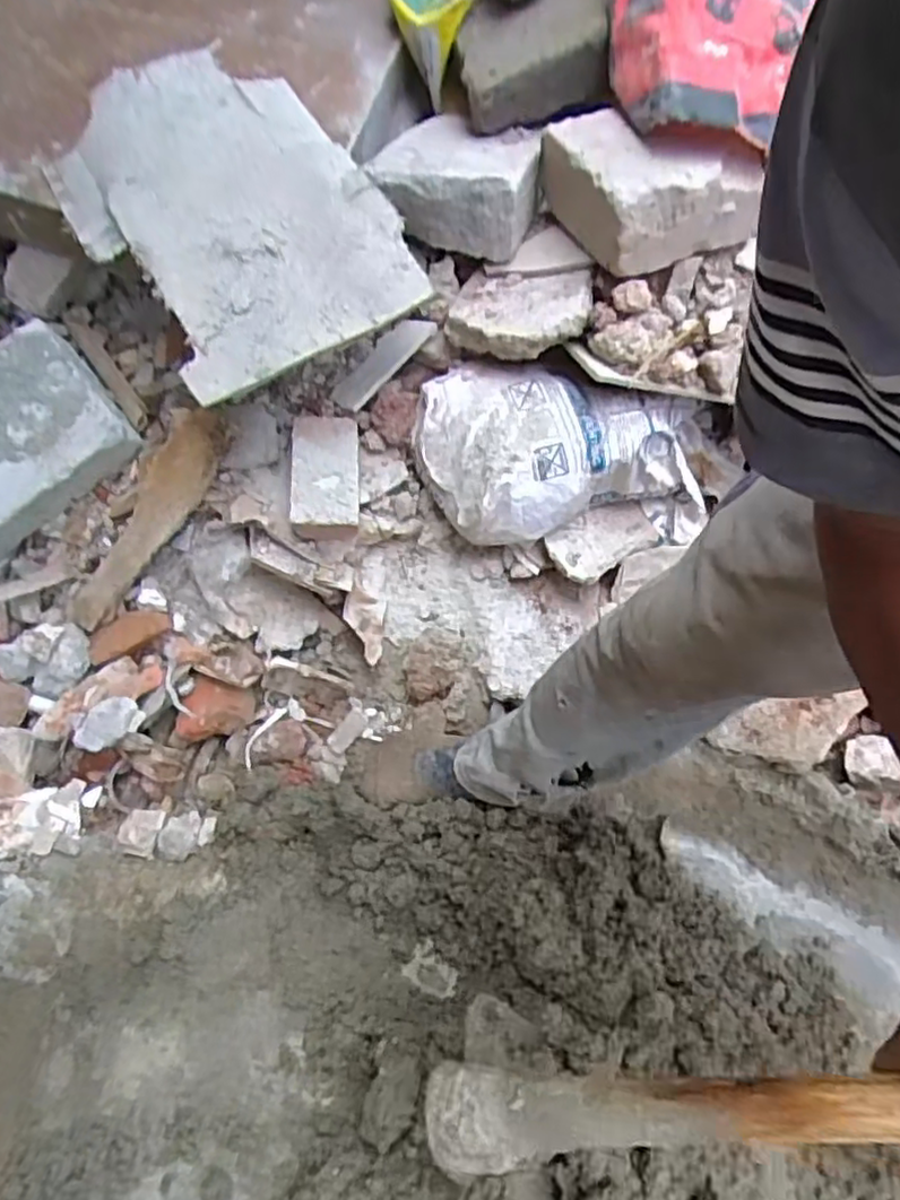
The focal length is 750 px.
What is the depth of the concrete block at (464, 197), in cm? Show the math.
Edges: (365, 168), (539, 168)
True size ≈ 22.6 cm
Size in the image = 539 − 365 = 174 px
Distance from the camera = focal length × true size / size in the image = 750 × 22.6 / 174 = 97.4 cm
